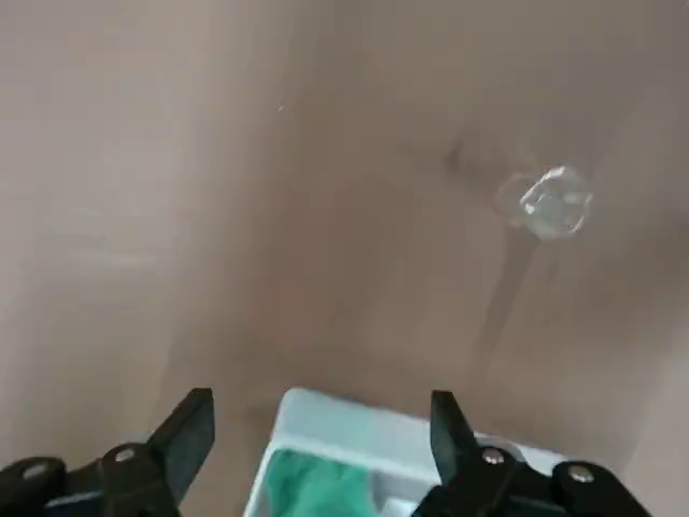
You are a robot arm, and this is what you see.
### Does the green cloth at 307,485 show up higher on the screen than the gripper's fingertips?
No.

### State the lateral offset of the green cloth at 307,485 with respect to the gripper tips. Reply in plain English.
0.032 m left to line up with the green cloth at 307,485.

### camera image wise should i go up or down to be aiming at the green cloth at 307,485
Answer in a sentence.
The answer is down.

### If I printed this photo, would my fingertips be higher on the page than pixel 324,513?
Yes.

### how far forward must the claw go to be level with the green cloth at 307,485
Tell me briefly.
0.212 m.

